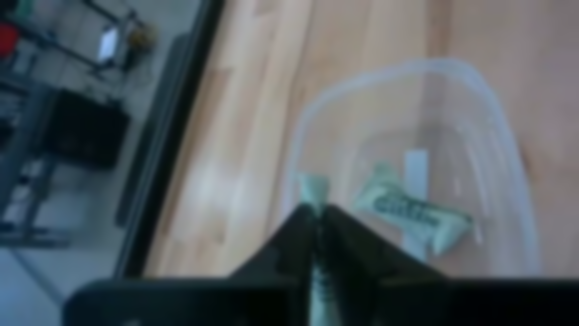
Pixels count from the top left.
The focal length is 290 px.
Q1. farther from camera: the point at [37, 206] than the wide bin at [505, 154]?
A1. yep

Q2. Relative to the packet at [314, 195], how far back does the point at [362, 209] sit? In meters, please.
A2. around 0.062 m

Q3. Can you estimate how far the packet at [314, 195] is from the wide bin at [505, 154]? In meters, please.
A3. around 0.103 m

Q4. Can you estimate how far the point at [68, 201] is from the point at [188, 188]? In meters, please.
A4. around 3.017 m

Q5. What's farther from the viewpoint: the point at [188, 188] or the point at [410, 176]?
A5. the point at [188, 188]

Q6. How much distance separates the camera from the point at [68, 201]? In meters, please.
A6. around 2.593 m

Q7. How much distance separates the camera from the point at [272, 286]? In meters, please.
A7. around 0.035 m

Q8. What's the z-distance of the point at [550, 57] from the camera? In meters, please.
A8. around 0.140 m

